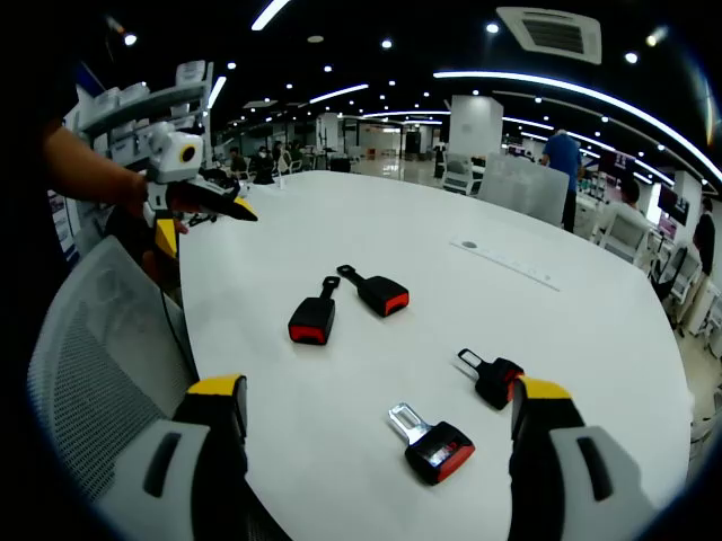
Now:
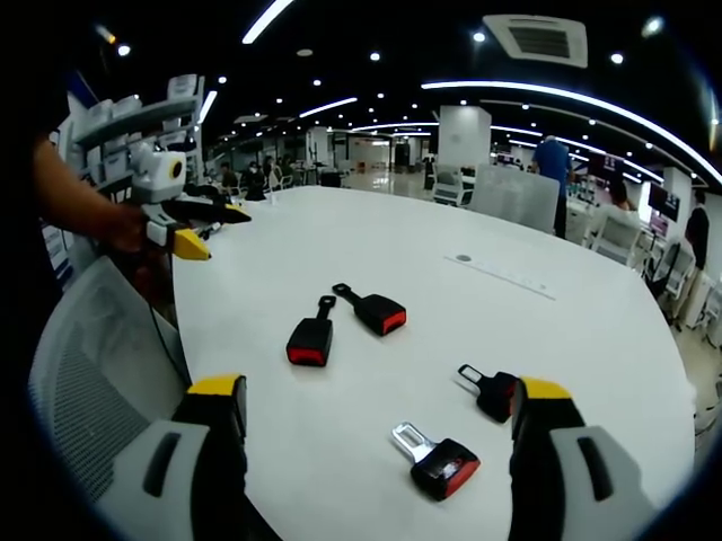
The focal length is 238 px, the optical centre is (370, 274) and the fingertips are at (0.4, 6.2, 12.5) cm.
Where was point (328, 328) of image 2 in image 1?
[331, 307]
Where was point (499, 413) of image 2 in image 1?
[497, 399]
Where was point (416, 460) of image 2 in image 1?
[411, 442]
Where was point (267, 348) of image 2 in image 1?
[269, 326]
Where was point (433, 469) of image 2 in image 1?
[426, 452]
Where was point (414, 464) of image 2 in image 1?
[408, 446]
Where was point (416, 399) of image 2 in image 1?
[415, 382]
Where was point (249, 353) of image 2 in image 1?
[252, 330]
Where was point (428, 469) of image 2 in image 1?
[422, 452]
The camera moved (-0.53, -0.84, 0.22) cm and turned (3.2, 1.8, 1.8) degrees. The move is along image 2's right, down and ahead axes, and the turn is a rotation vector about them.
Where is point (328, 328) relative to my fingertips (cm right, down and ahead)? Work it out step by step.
Match in image 1: (331, 307)
Lens distortion: small
With the camera's turn undone = (331, 307) rotated by (-3.2, -1.8, -1.8) degrees = (324, 322)
Shift in y = 322 − 328 = -6 px, too small to triangulate
Estimated depth ≈ 30.7 cm
Right of the camera ≈ -5.5 cm
Down from the camera ≈ 7.1 cm
Offset = (right, down, depth) − fingertips = (-5.5, 7.1, 30.7) − (0.4, 6.2, 12.5) = (-5.9, 0.9, 18.2) cm
Between the fingers? no
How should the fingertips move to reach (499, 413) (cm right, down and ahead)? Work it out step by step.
Match in image 1: (497, 399)
Lens distortion: too large to triangulate
Estimated depth ≈ 19.3 cm
Right of the camera ≈ 13.6 cm
Down from the camera ≈ 14.6 cm
Offset = (right, down, depth) − fingertips = (13.6, 14.6, 19.3) − (0.4, 6.2, 12.5) = (13.2, 8.4, 6.8) cm
Between the fingers? no
